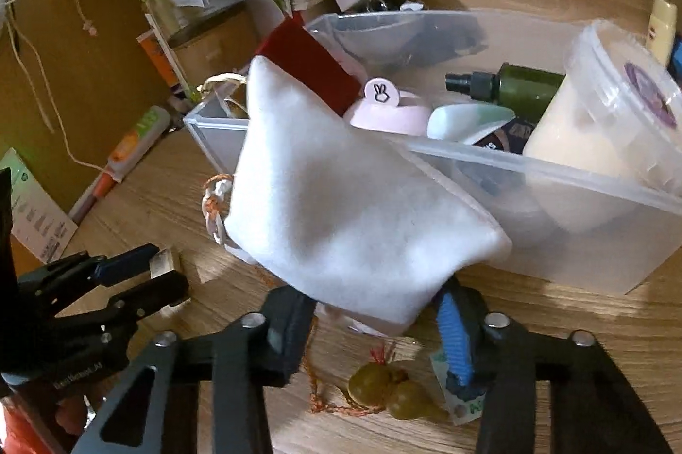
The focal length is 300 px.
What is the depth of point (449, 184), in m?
0.095
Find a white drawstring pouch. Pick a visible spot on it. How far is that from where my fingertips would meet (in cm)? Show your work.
Where the fingertips would meet: pixel (374, 272), depth ~ 12.9 cm
White drawstring pouch: pixel (353, 220), depth ~ 8.8 cm
Forward = object depth - fingertip depth = 8.8 - 12.9 = -4.1 cm
Right of the fingertips ~ -0.6 cm
Down from the fingertips ~ -2.8 cm
Total distance = sqrt(forward**2 + right**2 + down**2) = sqrt((-4.1)**2 + (-0.6)**2 + (-2.8)**2) = 5.0 cm
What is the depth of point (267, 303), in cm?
8.5
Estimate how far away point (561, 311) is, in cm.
11.2
